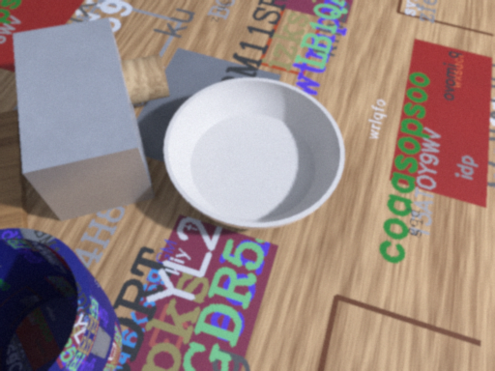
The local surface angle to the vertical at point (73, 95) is 90 deg.
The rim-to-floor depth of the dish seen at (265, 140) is 23 mm.
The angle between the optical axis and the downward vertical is 30 deg.
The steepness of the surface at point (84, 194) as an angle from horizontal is 90 deg.
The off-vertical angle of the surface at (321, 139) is 34 deg.
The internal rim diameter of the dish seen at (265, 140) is 114 mm.
